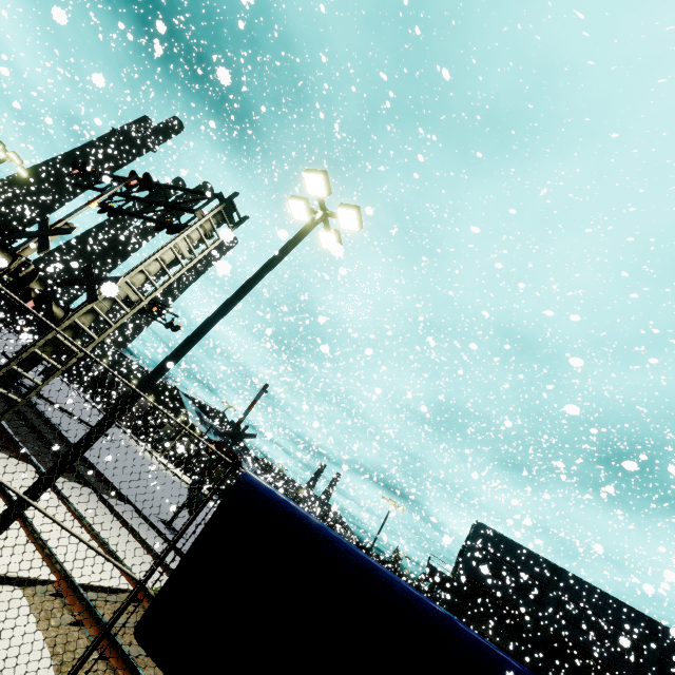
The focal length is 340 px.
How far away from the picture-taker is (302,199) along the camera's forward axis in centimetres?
989

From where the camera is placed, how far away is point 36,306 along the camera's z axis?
7.64 meters

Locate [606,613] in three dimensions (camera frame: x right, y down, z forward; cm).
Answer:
(2622, 2684, 3284)

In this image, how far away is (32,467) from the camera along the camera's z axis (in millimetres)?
9641

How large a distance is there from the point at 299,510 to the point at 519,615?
143 feet

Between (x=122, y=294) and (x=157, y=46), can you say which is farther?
(x=122, y=294)

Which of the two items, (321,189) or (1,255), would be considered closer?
(1,255)

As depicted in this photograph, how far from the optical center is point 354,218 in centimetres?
923

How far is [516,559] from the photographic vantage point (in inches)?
1446

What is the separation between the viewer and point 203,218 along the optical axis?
9.40 meters

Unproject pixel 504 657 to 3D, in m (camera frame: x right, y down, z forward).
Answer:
(1.50, 2.88, 3.04)

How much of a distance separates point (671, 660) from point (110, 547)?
158 ft

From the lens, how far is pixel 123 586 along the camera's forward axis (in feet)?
23.5

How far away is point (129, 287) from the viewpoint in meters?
8.62

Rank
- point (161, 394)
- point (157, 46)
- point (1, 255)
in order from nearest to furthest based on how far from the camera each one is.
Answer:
point (157, 46), point (1, 255), point (161, 394)

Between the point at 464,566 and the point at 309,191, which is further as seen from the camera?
the point at 464,566

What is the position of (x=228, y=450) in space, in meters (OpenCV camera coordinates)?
(-5.15, 5.35, 15.93)

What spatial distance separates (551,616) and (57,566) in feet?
146

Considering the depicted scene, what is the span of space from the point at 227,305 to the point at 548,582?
44847mm

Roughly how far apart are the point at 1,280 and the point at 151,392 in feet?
207

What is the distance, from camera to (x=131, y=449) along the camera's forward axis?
106 ft

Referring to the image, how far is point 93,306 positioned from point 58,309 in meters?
0.76

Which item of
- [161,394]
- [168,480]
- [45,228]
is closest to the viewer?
[45,228]
